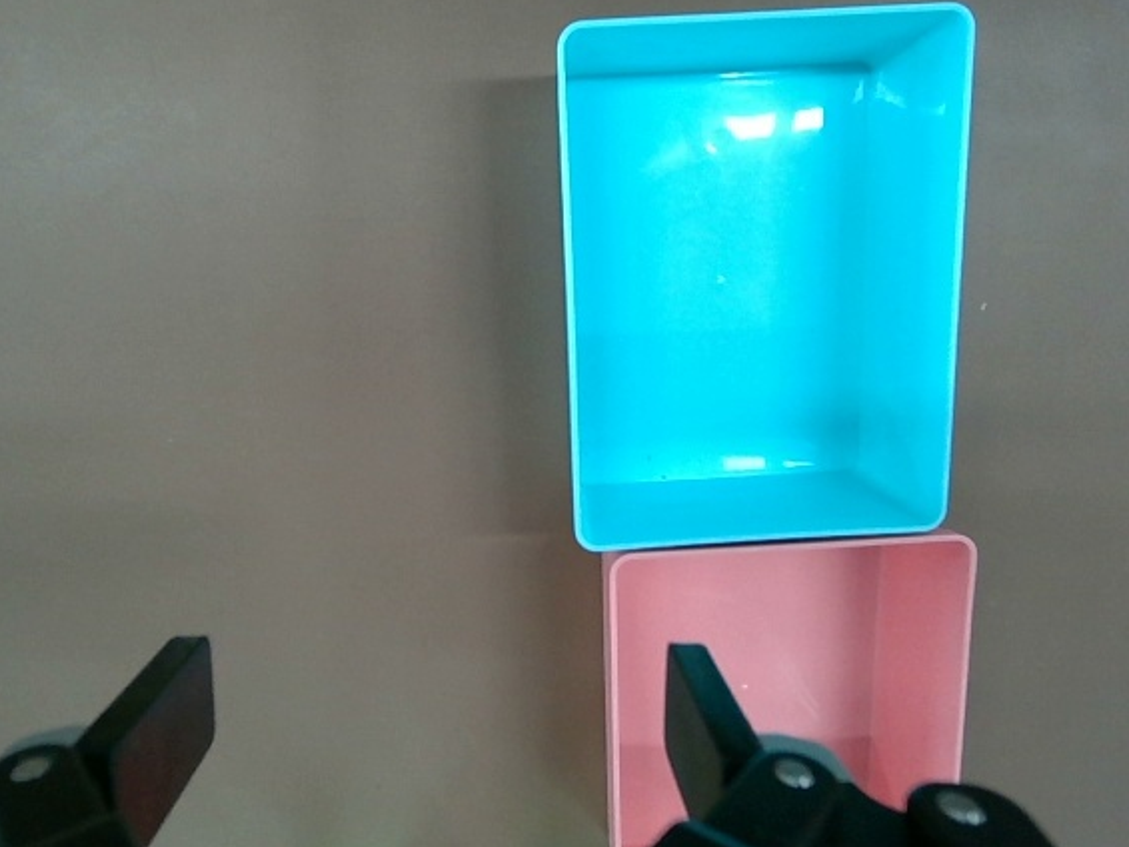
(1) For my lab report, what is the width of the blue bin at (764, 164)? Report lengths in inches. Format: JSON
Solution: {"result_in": 9.8}
